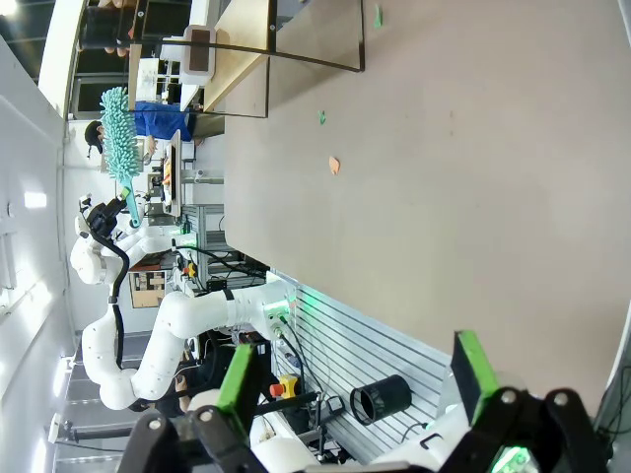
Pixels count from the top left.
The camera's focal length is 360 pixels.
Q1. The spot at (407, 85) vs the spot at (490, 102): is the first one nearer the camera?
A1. No

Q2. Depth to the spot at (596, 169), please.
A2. 23.4 centimetres

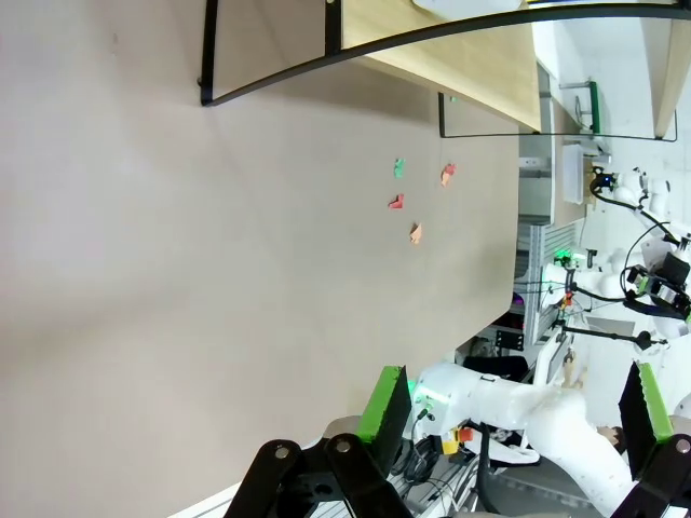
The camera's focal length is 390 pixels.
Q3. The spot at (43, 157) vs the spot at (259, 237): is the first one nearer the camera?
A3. Yes

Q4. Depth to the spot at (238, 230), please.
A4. 38.4 centimetres

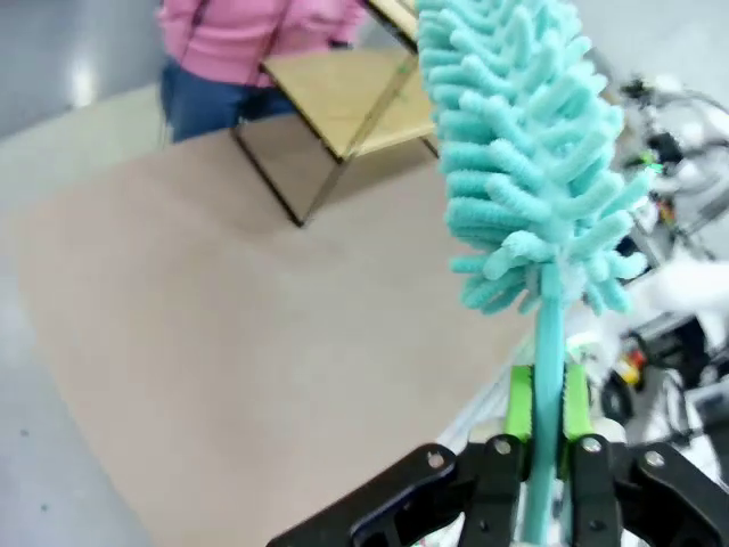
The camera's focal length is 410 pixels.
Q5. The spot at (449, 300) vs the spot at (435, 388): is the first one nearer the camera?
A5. No

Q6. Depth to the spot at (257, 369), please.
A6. 51.5 centimetres

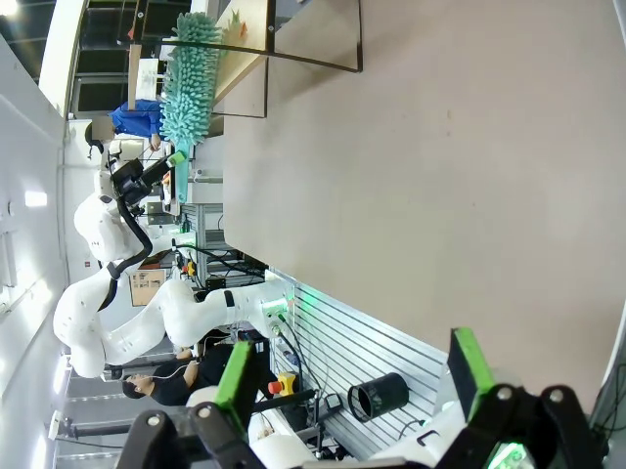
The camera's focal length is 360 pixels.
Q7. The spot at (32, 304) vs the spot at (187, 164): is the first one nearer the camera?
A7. No

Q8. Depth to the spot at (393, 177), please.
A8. 47.5 centimetres

